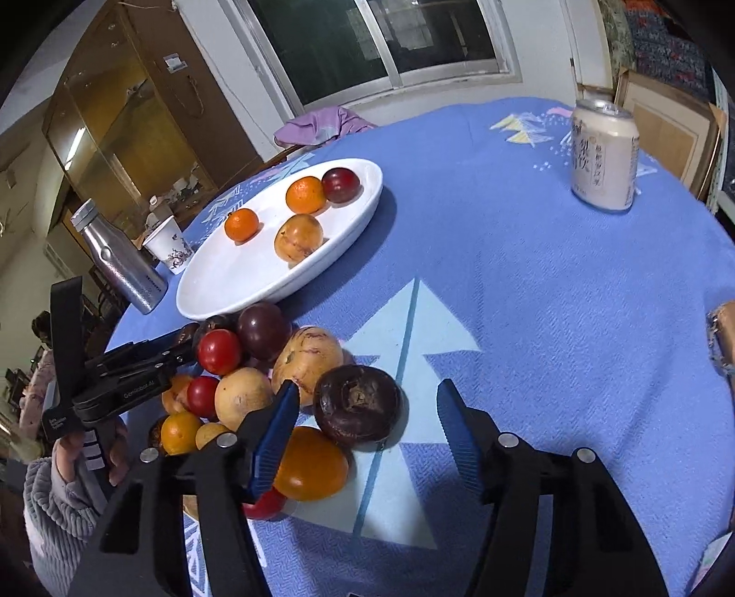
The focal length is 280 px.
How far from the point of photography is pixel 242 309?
0.622ft

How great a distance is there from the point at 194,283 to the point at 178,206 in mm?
1345

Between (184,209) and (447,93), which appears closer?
(447,93)

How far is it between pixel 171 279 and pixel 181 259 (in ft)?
0.15

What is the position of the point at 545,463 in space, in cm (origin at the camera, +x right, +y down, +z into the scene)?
(5.1, 4.3, 6.1)

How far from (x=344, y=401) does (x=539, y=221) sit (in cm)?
19.7

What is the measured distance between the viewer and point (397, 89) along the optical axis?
104.3 cm

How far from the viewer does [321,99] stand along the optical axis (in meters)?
1.17

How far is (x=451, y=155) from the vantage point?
0.30m

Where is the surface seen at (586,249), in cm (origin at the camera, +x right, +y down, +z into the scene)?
(15.6, -4.6, 15.6)

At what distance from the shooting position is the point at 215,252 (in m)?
0.33

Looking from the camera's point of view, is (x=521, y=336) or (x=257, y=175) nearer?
(x=521, y=336)

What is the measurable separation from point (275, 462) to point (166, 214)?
1.50 metres

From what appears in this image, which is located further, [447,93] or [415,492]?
[447,93]

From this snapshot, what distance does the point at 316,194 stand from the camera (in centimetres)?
28.0

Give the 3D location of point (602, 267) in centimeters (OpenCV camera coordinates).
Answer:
(15.8, -3.1, 14.2)

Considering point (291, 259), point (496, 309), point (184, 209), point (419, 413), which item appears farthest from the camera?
point (184, 209)

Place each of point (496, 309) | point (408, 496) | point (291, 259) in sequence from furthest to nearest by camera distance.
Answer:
point (291, 259), point (496, 309), point (408, 496)

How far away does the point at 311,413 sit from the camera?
15.8 cm

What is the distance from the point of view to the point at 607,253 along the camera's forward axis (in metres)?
0.15

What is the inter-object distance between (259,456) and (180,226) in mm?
1333

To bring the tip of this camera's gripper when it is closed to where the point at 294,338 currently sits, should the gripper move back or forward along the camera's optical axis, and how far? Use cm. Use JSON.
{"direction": "forward", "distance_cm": 2.6}

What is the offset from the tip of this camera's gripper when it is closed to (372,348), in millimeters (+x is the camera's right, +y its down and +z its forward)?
(1, -15, 43)

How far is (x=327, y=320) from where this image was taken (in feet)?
0.66

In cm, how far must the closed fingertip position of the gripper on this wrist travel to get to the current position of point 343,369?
1.7

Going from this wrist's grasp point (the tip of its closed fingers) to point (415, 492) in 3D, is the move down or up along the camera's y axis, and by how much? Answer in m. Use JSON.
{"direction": "down", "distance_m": 0.046}

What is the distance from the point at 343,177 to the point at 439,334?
197 mm
